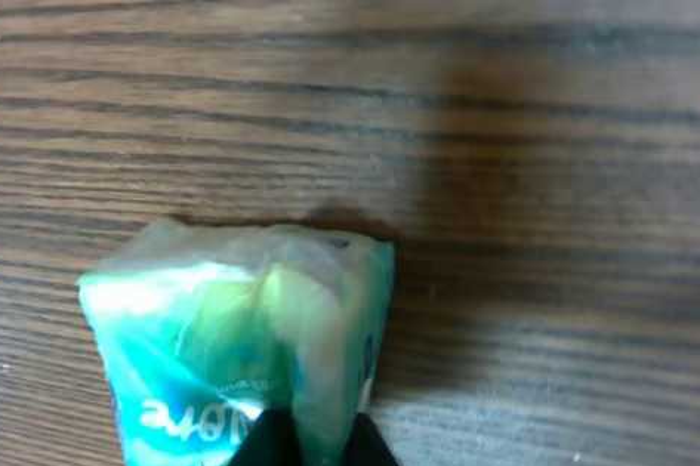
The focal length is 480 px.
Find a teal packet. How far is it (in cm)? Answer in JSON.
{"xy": [237, 311], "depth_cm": 8.9}
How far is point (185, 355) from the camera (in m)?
0.10
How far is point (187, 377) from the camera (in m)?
0.10
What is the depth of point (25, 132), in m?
0.10
